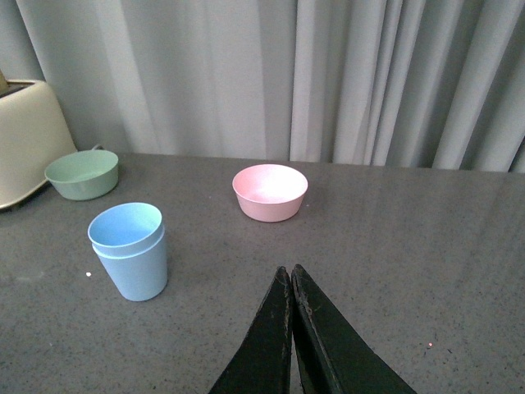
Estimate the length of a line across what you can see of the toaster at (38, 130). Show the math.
Actual span ≈ 20.4 cm
Opposite edges: (38, 80), (38, 189)
Span in the image = 189 - 80 = 109 px
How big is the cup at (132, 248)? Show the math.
Actual span ≈ 11.6 cm
Opposite edges: (117, 205), (150, 298)
Span in the image = √((150 - 117)² + (298 - 205)²) = 99 px
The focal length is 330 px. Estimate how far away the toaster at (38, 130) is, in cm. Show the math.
Depth = focal length × actual span / span in the image = 330 × 20.4 / 109 = 61.8 cm
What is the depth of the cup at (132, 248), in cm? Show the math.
Depth = focal length × actual span / span in the image = 330 × 11.6 / 99 = 38.7 cm
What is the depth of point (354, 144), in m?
0.643
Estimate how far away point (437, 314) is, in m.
0.372
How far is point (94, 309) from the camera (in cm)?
37.8
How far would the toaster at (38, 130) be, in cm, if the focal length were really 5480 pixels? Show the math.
Depth = focal length × actual span / span in the image = 5480 × 20.4 / 109 = 1025.6 cm
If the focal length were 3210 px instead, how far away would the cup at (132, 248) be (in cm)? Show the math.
Depth = focal length × actual span / span in the image = 3210 × 11.6 / 99 = 376.1 cm
